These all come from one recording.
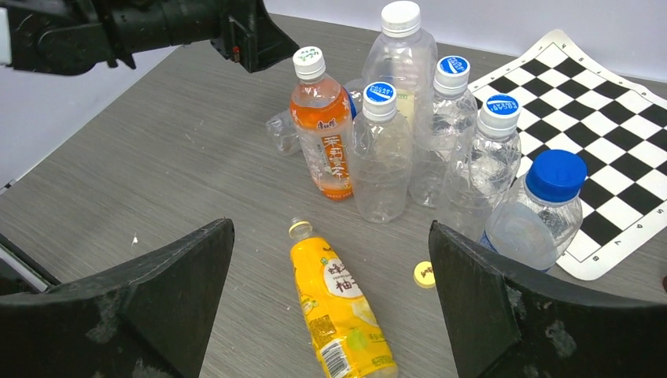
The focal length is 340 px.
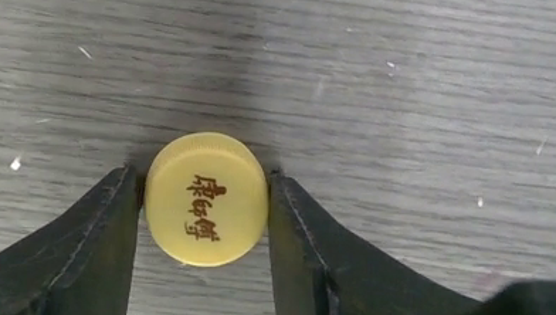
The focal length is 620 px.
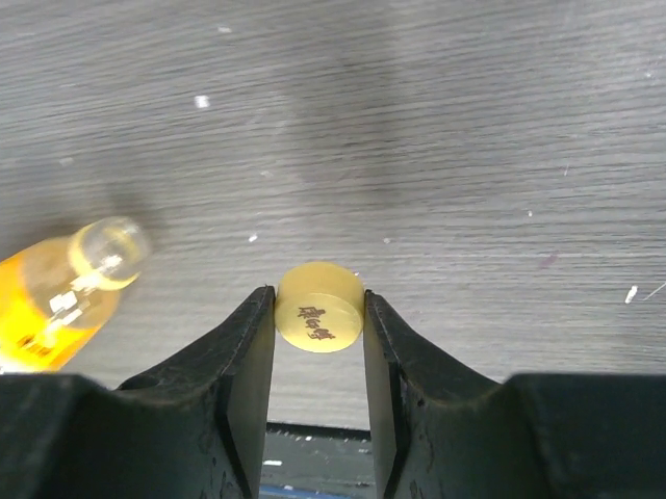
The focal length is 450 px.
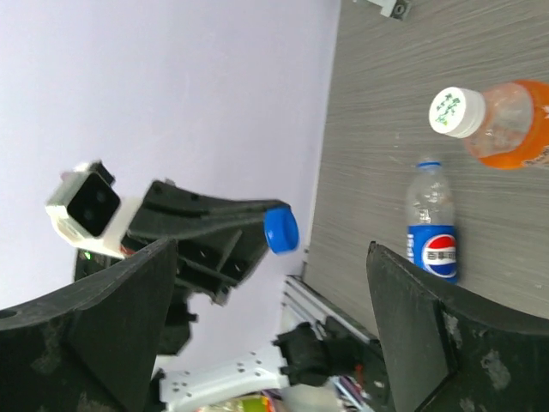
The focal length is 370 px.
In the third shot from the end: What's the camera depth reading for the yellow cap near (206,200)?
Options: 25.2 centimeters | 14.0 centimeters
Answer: 14.0 centimeters
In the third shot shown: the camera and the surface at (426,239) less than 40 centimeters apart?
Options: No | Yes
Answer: Yes
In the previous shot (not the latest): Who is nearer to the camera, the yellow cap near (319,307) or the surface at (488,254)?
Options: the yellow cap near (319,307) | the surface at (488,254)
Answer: the yellow cap near (319,307)
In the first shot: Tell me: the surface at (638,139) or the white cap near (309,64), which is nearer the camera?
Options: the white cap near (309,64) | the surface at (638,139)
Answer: the white cap near (309,64)
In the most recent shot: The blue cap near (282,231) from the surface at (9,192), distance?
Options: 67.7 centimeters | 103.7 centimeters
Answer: 67.7 centimeters
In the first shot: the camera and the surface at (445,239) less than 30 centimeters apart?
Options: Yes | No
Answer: Yes
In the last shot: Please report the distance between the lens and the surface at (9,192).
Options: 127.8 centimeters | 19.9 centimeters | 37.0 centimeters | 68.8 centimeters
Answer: 68.8 centimeters
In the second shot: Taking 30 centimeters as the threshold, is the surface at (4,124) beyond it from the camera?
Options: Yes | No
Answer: No
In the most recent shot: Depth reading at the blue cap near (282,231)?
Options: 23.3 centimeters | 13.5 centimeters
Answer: 23.3 centimeters
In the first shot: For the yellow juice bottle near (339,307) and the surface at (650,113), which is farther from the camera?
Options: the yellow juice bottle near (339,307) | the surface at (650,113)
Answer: the surface at (650,113)
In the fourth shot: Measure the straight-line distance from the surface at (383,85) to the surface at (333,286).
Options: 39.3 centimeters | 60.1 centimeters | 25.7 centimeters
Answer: 39.3 centimeters
